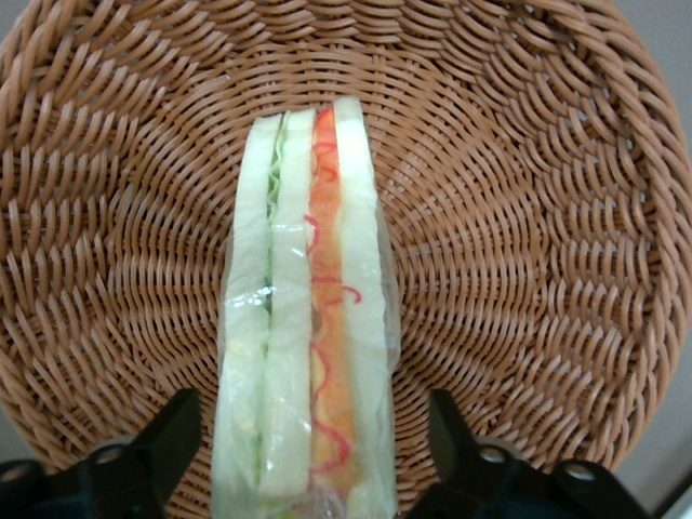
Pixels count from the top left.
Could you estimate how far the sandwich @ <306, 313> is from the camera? Roughly 0.123 meters.
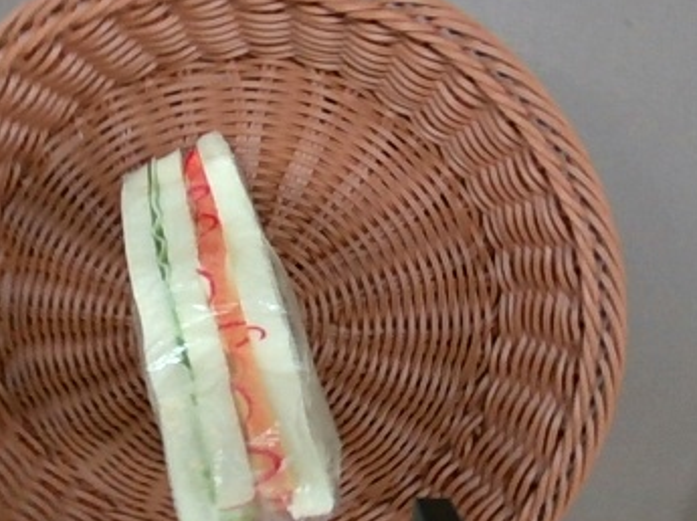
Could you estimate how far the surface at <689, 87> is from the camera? Roughly 0.346 meters.
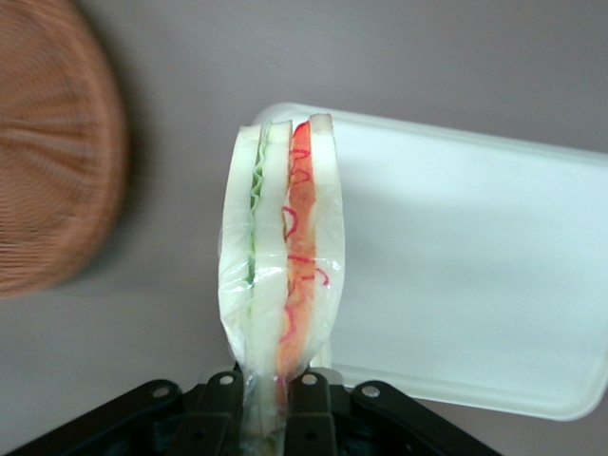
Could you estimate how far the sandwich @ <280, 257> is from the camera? Roughly 0.132 meters.
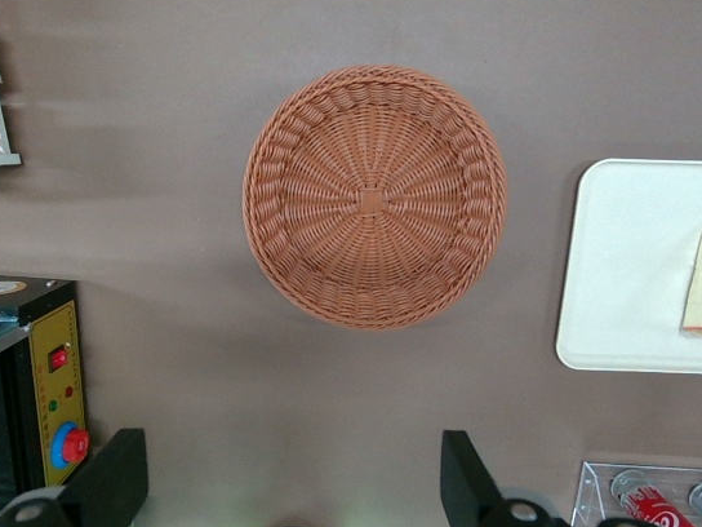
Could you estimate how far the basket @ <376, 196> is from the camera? Roughly 0.601 meters.
